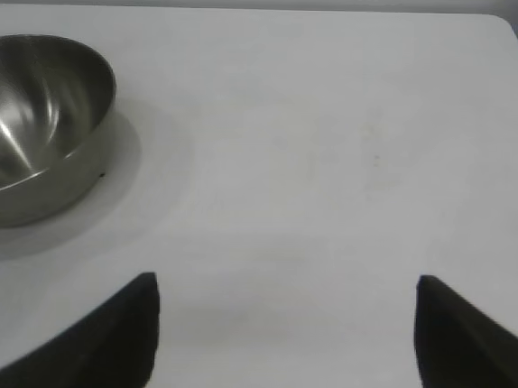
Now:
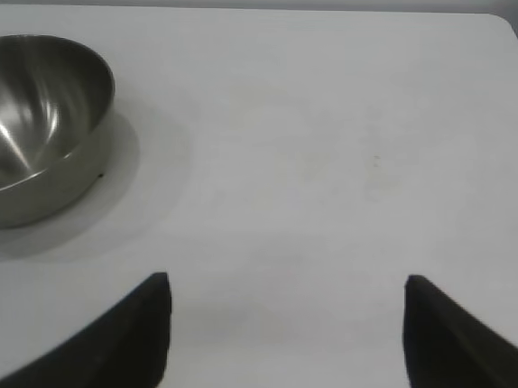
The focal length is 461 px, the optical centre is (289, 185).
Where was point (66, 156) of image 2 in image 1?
[67, 156]
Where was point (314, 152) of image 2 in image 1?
[314, 153]
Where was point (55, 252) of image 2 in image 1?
[56, 251]
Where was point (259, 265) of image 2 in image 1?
[259, 265]
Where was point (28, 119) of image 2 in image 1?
[29, 119]
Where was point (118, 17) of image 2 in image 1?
[120, 17]
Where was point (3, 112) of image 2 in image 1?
[4, 111]
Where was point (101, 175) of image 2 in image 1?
[102, 175]
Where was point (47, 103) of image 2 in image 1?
[48, 102]
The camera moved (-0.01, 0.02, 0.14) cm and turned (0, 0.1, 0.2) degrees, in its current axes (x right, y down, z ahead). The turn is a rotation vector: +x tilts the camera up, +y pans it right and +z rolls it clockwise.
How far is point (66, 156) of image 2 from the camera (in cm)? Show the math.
Match in image 1: (67, 156)
Lens distortion: small
Corrected for the turn = (67, 156) rotated by (0, -0.1, -0.2) degrees = (66, 157)
Parallax in y = 157 - 156 = 1 px, too small to triangulate
Depth by eye: about 35.7 cm
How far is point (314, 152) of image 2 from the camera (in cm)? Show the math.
Match in image 1: (314, 153)
Lens distortion: small
Corrected for the turn = (314, 153) rotated by (0, -0.1, -0.2) degrees = (313, 153)
Parallax in x = 313 - 314 = -1 px, too small to triangulate
Depth by eye: about 46.4 cm
